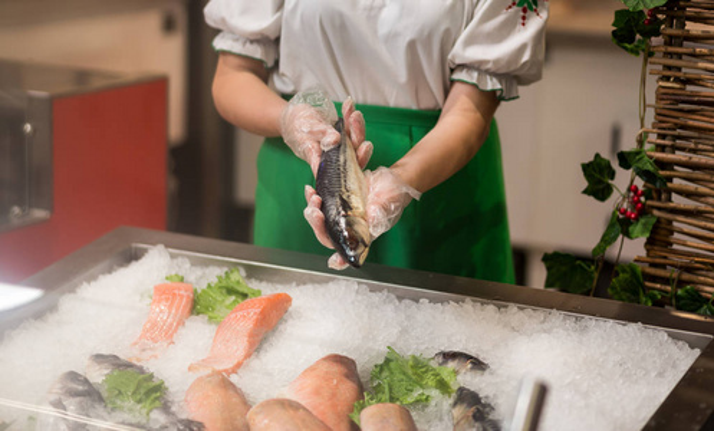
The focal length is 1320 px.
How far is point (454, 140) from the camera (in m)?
2.269
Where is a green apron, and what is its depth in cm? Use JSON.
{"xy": [423, 224], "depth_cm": 244.6}
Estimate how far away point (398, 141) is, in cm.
240.9
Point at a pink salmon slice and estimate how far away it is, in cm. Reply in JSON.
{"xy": [243, 332], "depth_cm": 188.1}
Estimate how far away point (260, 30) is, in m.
2.406
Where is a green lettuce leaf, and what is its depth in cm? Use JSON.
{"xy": [405, 381], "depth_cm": 176.4}
